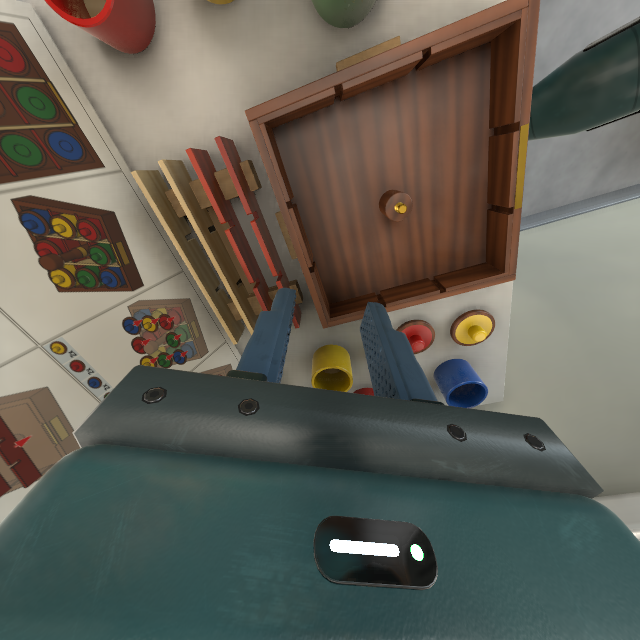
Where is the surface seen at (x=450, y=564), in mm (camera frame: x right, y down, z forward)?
(20, 38, 39)

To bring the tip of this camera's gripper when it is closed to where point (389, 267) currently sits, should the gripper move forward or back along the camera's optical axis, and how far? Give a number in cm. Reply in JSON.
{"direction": "forward", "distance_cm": 12.9}

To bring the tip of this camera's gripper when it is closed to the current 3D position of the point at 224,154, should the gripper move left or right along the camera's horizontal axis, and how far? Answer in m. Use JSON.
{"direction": "left", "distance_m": 0.082}

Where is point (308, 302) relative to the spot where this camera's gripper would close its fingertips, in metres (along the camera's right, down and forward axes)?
(-0.020, -0.016, 0.161)

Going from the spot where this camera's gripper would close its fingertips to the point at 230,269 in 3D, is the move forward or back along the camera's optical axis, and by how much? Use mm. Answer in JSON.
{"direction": "forward", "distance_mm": 120}

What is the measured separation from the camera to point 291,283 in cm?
29.1

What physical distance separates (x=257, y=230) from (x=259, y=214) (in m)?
0.025

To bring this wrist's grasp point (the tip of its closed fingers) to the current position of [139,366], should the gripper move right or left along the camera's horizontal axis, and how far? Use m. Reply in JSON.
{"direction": "left", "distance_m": 0.050}

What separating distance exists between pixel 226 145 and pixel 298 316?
0.564ft

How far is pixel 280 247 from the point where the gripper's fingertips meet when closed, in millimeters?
155

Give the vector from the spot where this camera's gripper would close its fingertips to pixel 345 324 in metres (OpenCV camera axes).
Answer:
(0.028, 0.012, 0.177)

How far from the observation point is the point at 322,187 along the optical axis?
0.242m

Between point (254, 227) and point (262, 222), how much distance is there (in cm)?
2.2

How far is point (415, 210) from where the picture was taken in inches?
9.89

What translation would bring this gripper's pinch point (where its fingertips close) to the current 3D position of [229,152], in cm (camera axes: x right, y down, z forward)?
(-8.0, -13.2, 5.6)

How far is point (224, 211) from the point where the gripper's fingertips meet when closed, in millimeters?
154

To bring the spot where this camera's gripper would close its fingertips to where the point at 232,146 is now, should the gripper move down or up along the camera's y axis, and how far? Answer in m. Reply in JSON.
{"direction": "up", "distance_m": 0.144}

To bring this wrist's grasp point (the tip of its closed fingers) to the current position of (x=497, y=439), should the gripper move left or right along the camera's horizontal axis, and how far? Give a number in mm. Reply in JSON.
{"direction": "right", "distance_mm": 38}

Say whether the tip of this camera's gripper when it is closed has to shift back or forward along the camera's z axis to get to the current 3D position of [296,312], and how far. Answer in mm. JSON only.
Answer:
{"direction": "forward", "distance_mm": 138}

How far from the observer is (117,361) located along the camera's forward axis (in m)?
0.237
